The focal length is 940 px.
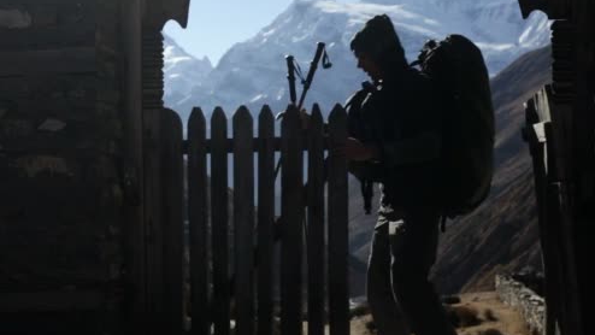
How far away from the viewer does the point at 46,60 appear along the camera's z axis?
5.98m

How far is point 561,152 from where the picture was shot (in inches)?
228

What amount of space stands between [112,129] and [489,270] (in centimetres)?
4891

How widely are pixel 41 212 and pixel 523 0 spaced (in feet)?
10.9

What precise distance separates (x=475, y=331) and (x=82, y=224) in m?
9.90

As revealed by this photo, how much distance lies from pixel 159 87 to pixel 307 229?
137 cm

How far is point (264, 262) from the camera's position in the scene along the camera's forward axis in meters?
6.02

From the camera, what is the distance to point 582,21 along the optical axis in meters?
5.72

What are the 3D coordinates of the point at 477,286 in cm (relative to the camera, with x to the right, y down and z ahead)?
(923, 608, 4811)

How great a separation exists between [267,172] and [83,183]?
116 cm

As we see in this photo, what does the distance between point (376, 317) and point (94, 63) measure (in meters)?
2.35

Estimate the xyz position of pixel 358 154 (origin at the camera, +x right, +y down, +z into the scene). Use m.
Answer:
(0.34, -0.07, 5.29)

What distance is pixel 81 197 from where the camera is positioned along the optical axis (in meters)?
5.95

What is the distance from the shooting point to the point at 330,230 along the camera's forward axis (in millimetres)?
5923

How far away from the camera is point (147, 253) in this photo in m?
6.13

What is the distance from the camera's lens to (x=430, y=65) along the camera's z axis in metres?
5.23

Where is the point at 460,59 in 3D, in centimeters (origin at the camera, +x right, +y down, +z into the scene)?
(89, -59, 512)

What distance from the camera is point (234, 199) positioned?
6.06 meters
